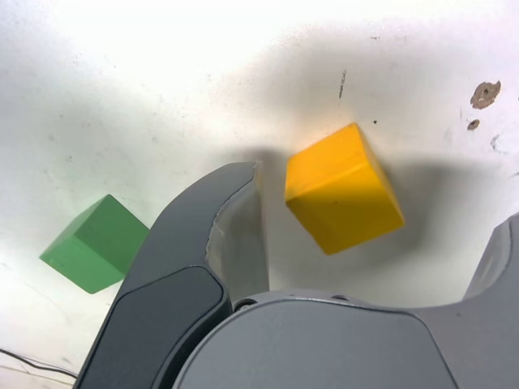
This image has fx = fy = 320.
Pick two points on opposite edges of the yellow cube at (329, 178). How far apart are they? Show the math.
Real size ≈ 5.4 cm
Edge pixels: (312, 145), (363, 241)
Size in the image = √((363 - 312)² + (241 - 145)²) = 109 px
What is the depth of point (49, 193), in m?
0.212
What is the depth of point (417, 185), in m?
0.174
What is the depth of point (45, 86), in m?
0.167
